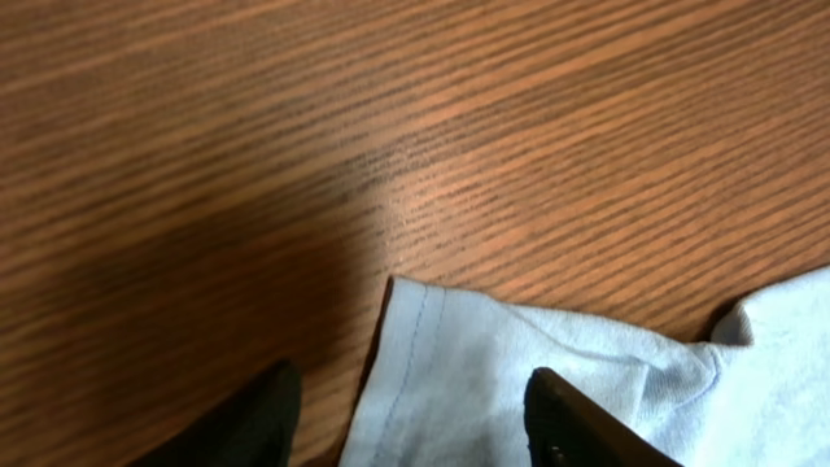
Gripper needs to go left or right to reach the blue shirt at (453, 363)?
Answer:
From what I can see, right.
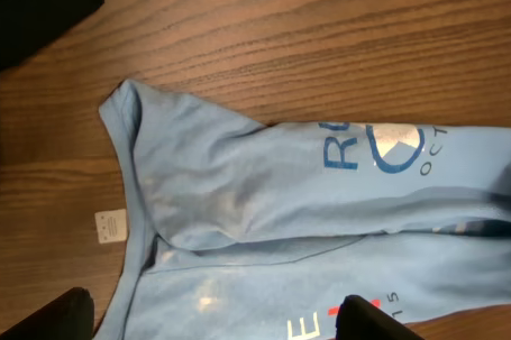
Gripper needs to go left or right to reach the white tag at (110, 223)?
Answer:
From what I can see, left.
